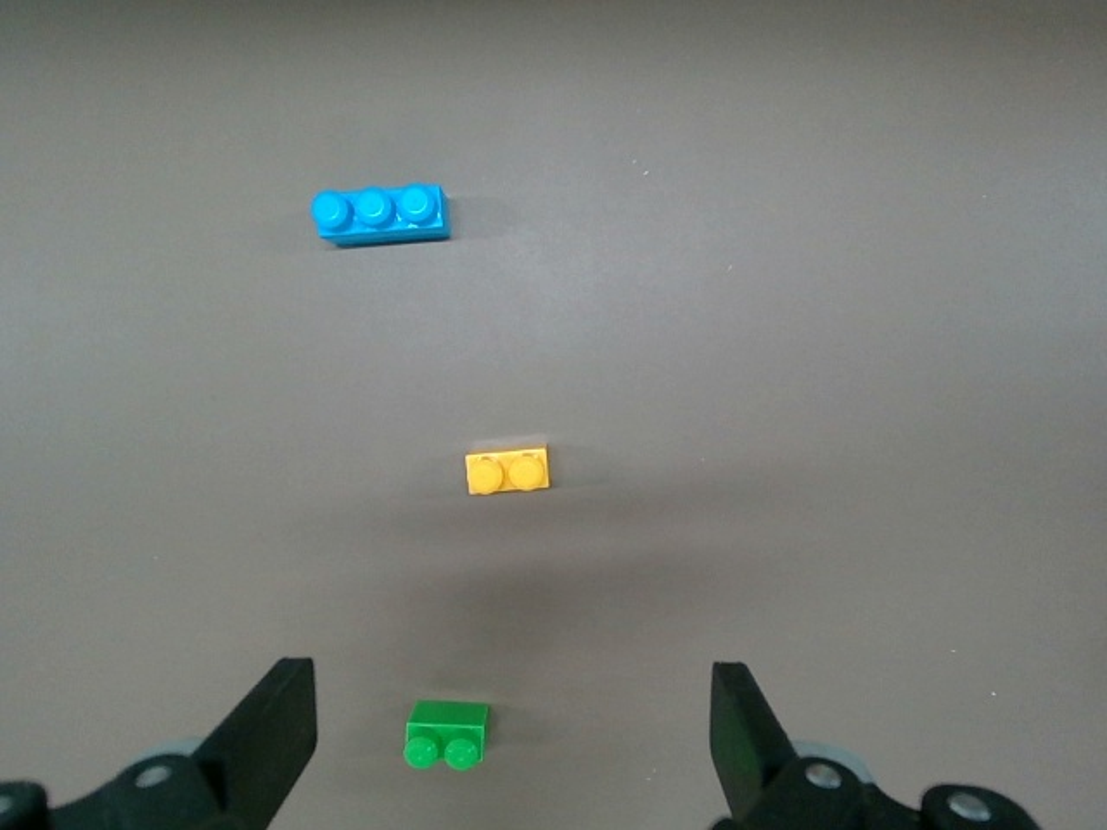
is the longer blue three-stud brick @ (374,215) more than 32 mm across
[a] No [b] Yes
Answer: [b]
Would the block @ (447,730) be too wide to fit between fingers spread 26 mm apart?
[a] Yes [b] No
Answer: [a]
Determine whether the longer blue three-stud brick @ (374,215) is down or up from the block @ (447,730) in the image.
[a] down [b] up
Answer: [b]
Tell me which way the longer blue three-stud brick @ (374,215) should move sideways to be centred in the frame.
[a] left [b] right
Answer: [b]
